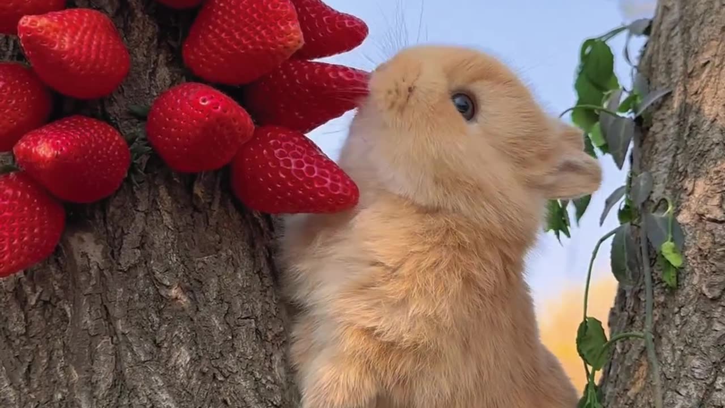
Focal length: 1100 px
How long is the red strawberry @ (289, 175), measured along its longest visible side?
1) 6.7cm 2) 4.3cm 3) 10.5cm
2
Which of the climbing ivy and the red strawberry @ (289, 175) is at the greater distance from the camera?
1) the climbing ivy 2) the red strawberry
1
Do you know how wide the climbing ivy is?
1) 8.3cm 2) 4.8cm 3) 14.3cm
2
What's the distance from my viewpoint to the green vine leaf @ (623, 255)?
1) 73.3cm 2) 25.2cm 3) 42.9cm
3
